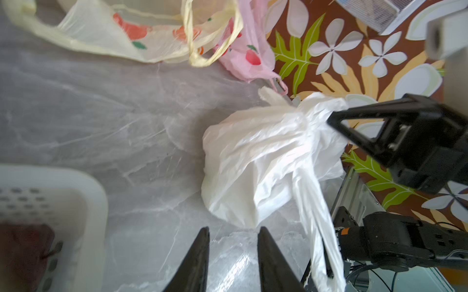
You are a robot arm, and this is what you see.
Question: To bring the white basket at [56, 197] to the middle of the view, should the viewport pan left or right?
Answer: left

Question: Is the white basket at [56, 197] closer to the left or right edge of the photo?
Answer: left

